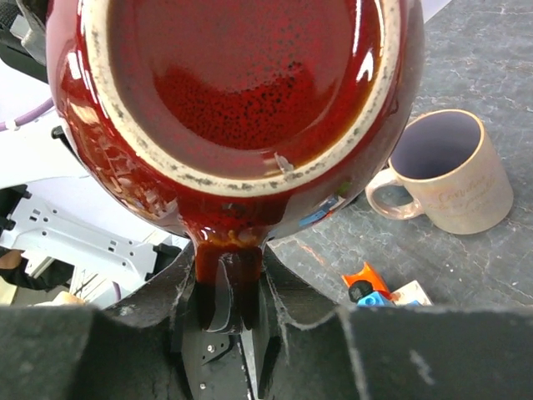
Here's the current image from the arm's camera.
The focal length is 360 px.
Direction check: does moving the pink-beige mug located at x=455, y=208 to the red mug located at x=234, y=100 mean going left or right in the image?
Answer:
left
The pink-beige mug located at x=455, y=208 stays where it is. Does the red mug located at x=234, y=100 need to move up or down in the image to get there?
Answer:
down
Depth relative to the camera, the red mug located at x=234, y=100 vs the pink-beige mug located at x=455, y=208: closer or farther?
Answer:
closer
